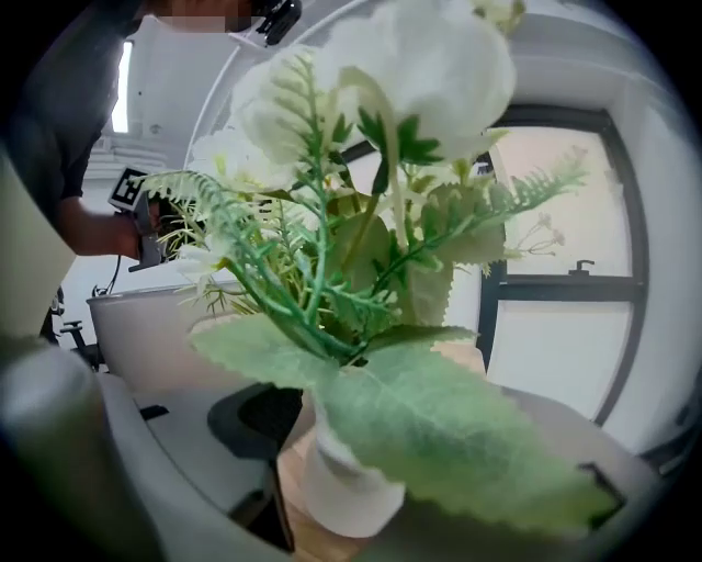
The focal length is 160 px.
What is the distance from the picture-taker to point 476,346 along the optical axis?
59.3cm

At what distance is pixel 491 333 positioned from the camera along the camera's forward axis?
559mm

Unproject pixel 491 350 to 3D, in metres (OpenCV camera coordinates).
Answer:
(0.617, 0.296, 0.563)

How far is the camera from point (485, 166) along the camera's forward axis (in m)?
0.500

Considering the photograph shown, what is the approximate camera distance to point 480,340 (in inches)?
22.97

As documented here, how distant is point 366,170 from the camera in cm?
89.2

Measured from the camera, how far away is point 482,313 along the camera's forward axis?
58.0 centimetres

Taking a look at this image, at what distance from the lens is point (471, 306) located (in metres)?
0.650

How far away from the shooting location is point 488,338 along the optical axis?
1.857ft

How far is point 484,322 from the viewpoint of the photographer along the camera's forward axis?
0.575 meters
